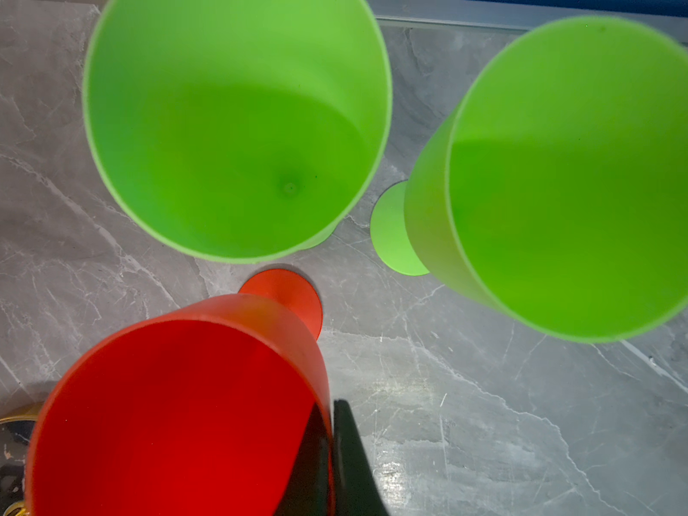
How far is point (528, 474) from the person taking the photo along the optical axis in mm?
258

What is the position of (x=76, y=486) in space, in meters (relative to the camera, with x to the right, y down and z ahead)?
(-0.078, 0.062, 0.082)

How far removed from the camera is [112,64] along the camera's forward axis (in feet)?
0.249

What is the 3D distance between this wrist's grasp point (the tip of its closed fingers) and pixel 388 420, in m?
0.178

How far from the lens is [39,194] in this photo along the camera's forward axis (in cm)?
22.7

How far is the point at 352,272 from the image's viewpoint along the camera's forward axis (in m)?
0.245

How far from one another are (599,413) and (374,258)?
8.97 inches

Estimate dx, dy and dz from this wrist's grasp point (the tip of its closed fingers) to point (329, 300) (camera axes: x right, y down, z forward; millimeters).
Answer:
(-7, -15, 148)

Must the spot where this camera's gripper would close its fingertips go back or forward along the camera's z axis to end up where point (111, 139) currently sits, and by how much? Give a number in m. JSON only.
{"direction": "back", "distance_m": 0.019}

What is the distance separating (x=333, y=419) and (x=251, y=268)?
0.579ft

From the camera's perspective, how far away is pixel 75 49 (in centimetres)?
22.7

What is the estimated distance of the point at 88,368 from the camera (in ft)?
0.262

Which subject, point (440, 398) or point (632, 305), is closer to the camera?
point (632, 305)

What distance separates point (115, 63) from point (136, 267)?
7.85 inches

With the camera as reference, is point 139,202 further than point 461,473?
No

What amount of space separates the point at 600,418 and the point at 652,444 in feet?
0.160

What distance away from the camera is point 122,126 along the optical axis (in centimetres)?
8.0

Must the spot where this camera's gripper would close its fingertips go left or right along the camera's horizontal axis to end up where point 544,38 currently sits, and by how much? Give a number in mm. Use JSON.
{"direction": "right", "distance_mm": 62}

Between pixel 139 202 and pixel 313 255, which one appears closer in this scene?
pixel 139 202

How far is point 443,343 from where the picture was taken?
0.824ft

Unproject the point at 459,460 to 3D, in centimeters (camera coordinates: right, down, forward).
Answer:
(9.7, 16.0, 25.4)

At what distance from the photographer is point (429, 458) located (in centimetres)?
25.2

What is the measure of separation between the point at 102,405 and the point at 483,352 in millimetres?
256

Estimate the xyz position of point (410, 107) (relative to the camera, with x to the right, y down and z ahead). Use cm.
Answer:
(5.6, -12.0, 24.6)

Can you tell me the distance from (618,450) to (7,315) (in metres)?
0.524
